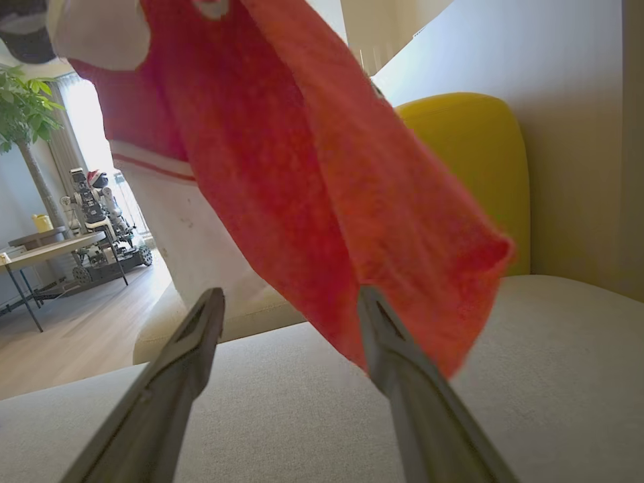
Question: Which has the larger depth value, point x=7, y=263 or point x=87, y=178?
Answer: Point x=87, y=178.

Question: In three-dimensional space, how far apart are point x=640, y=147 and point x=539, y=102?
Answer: Approx. 17 centimeters.

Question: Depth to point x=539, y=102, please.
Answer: Approx. 57 centimeters.

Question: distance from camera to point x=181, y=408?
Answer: Approx. 7 centimeters.

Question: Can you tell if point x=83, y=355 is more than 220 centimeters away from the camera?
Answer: Nope.

